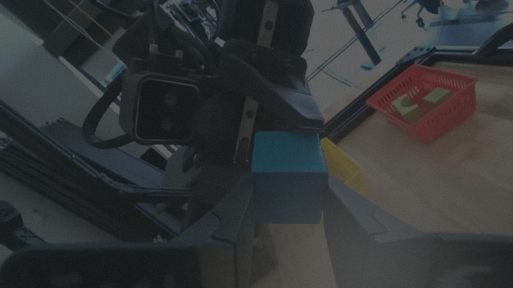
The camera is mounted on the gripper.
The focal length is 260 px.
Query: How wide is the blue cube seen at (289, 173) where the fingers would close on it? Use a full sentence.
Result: A grasp on the blue cube seen at (289, 173) requires a jaw opening of about 29 millimetres.
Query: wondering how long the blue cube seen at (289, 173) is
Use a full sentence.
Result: At full length, the blue cube seen at (289, 173) measures close to 41 millimetres.
